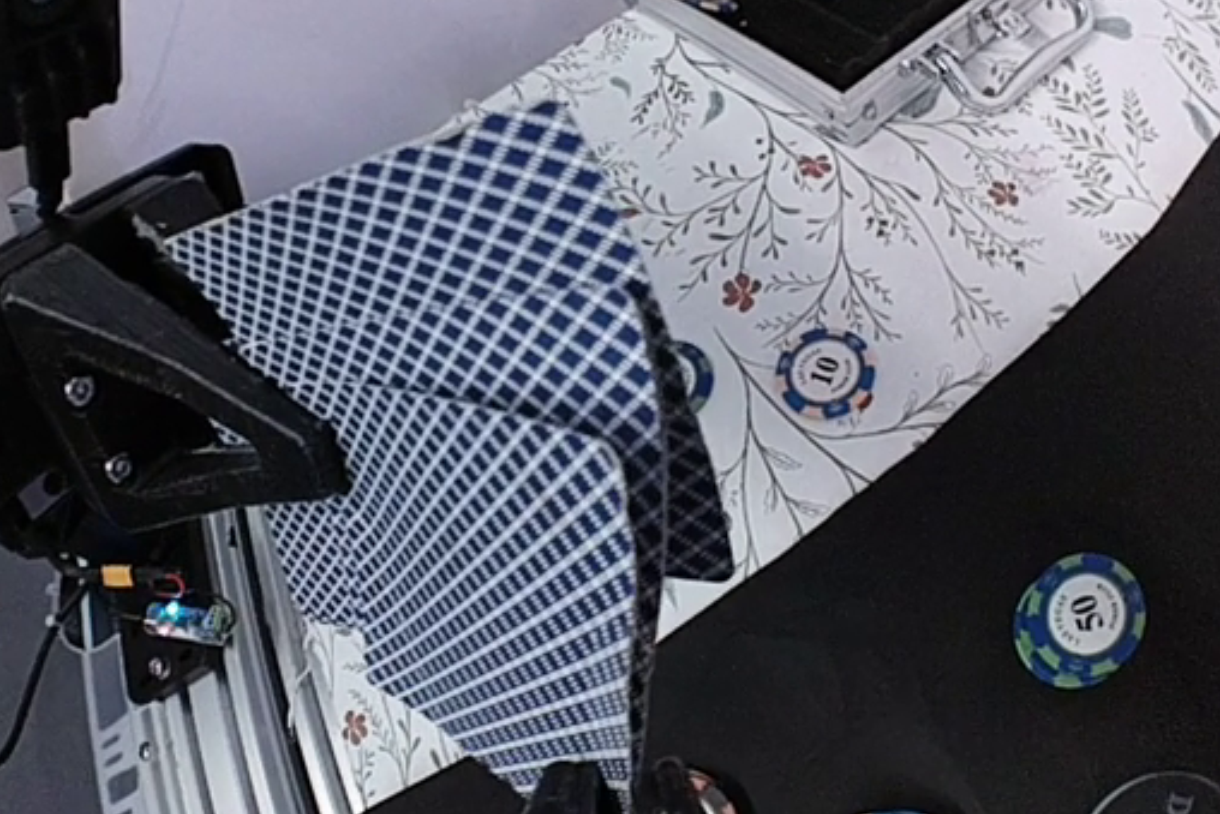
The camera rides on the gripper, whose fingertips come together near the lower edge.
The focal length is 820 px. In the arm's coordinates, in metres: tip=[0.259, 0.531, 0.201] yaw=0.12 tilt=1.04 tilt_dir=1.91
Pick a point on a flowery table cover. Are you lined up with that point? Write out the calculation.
Flowery table cover: at (947, 238)
Where the gripper would land if lowered straight down: (816, 804)
Error right in the image ≈ 0.087 m
Error up in the image ≈ 0.212 m
Image right, in the arm's axes = (cos(yaw), sin(yaw)) = (cos(0.12), sin(0.12)) = (0.993, 0.120)
Image up, in the arm's axes = (-sin(yaw), cos(yaw)) = (-0.120, 0.993)
Move = error right * image right + error up * image up = 0.087 * (0.993, 0.120) + 0.212 * (-0.120, 0.993) = (0.061, 0.221) m
New position = tip + move = (0.259, 0.531) + (0.061, 0.221) = (0.320, 0.752) m
Distance to move = sqrt(0.061^2 + 0.221^2) = 0.229 m
Lined up (within 0.02 m)? 0.229 >= 0.02, so no
